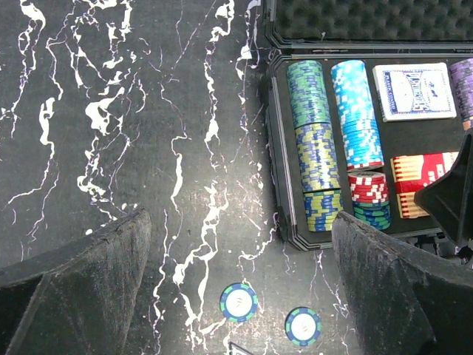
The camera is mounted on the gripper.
Query: Robot, how far forward along the tool axis is the case at pixel (x=381, y=18) from your fingertips? (in millimetres) Just the number.
Result: 297
Query: Does the case at pixel (x=381, y=18) appear on the left or right relative to the tool tip?
Result: right
